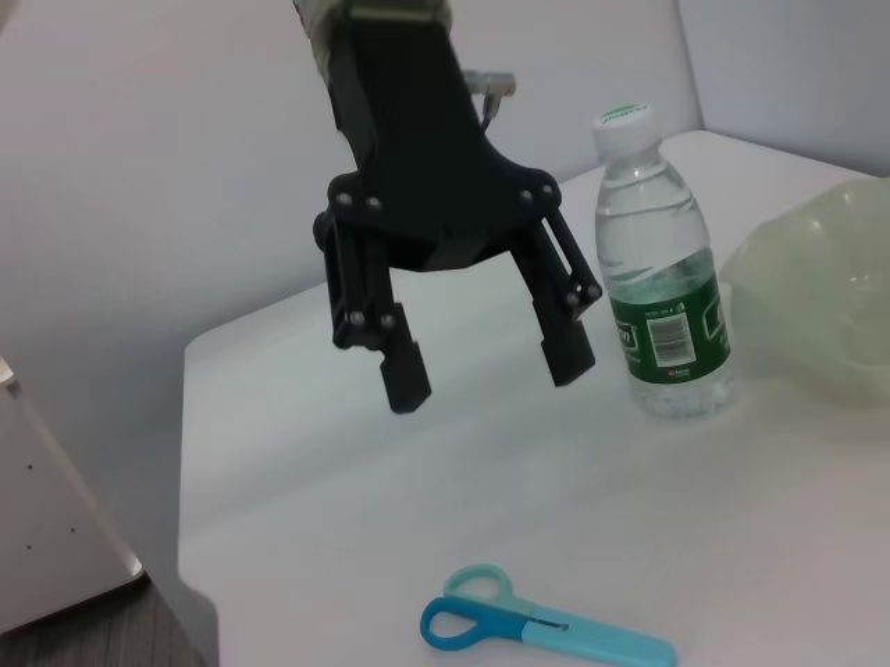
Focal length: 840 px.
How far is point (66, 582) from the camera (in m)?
1.654
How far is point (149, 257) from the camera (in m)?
0.857
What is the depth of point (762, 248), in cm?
52.7
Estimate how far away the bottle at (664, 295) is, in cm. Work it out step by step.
Physical size ≈ 17.9 cm
Edges: (618, 109), (695, 416)
Size in pixels = √((695 - 618)² + (416 - 109)²) = 317 px
Distance from the camera = focal length × physical size / size in pixels = 840 × 17.9 / 317 = 47.4 cm
